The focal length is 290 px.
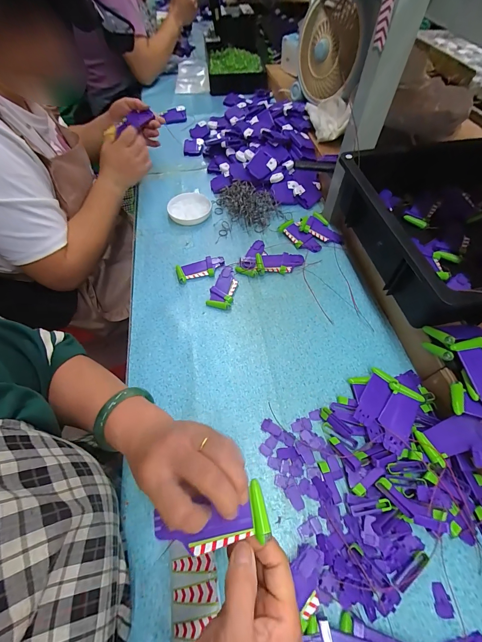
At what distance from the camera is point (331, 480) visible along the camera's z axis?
0.344 meters

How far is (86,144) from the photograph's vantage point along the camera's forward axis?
0.719 m

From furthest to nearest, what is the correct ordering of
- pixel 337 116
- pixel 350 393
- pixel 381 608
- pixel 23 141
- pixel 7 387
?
pixel 337 116, pixel 23 141, pixel 350 393, pixel 381 608, pixel 7 387

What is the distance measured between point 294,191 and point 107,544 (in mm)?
648

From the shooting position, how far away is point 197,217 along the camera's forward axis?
62.2 centimetres

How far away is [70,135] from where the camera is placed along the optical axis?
2.115 ft

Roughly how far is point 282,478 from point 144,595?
0.604ft

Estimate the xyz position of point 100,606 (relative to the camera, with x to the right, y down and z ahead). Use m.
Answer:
(-0.106, 0.216, 0.216)

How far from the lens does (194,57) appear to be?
116.5 centimetres

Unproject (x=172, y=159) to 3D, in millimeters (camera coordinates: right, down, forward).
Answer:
(-183, -435, 772)

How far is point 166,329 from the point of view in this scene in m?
0.465

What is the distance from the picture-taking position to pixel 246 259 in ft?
1.753

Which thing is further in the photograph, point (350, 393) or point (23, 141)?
point (23, 141)

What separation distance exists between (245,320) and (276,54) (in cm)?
132.6

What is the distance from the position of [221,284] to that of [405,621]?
1.553 feet

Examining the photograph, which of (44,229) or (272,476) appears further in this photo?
(44,229)

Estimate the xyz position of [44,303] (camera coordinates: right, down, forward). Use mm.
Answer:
(-471, -42, 687)

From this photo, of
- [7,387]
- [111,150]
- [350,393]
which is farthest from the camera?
[111,150]

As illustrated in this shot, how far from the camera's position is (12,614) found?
0.514ft

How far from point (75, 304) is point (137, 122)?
44.4cm

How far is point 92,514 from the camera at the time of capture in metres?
0.229

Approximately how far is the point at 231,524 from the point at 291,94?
0.953m
